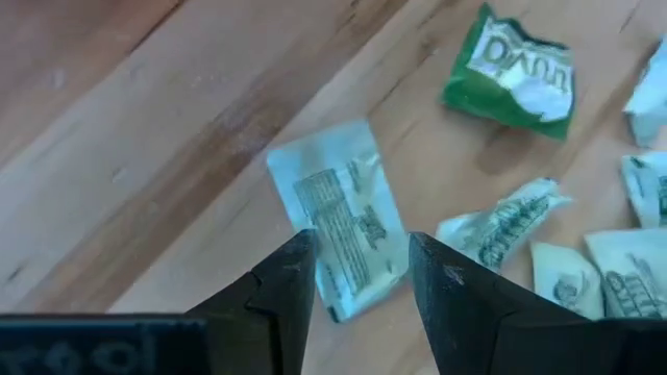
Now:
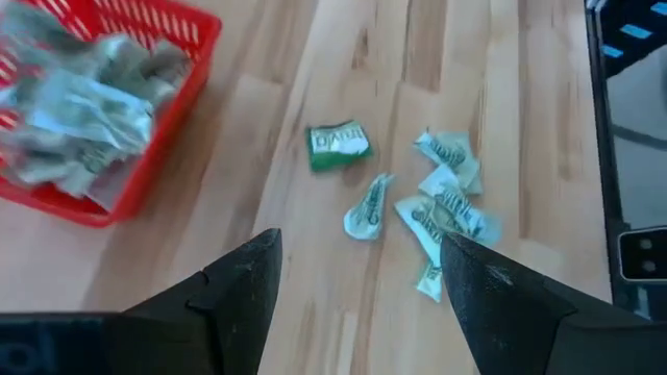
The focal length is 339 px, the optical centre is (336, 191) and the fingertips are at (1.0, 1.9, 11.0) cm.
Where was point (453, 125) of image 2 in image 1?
out of view
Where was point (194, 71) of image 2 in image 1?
out of view
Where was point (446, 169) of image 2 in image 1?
[658, 242]
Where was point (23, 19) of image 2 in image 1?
out of view
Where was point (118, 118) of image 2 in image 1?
out of view
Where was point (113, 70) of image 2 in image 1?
out of view
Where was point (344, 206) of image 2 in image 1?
[456, 201]
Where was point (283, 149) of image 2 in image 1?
[412, 23]
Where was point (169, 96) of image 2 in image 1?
out of view
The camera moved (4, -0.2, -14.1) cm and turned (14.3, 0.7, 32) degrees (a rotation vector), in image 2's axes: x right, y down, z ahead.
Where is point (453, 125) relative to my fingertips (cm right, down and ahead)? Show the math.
Same point in image 1: out of view, so can't triangulate
Depth by eye ≈ 31.5 cm
Right of the camera = (x − centre x) × depth / focal length = (453 − 336) × 31.5 / 339 = 10.9 cm
Down from the camera = (y − centre y) × depth / focal length = (125 − 191) × 31.5 / 339 = -6.1 cm
From the fingertips = (right, down, depth) − fingertips = (10.9, -6.1, 31.5) − (1.0, 1.9, 11.0) = (9.9, -8.0, 20.5) cm
Would closing now pinch that exact spot? no
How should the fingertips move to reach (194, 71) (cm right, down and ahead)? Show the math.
Same point in image 1: out of view, so can't triangulate
Depth by eye ≈ 21.5 cm
Right of the camera = (x − centre x) × depth / focal length = (194 − 336) × 21.5 / 339 = -9.0 cm
Down from the camera = (y − centre y) × depth / focal length = (71 − 191) × 21.5 / 339 = -7.6 cm
From the fingertips = (right, down, depth) − fingertips = (-9.0, -7.6, 21.5) − (1.0, 1.9, 11.0) = (-10.0, -9.5, 10.5) cm
Would closing now pinch that exact spot? no
